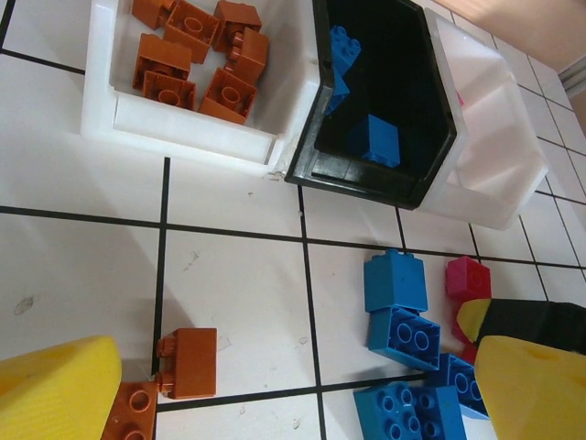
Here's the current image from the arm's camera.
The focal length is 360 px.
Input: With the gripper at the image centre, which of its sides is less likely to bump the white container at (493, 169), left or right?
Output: left
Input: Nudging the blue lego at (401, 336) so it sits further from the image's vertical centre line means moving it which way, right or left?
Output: right
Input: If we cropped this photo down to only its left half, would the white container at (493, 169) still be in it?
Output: no
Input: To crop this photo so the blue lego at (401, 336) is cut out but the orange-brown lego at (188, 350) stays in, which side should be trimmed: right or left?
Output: right
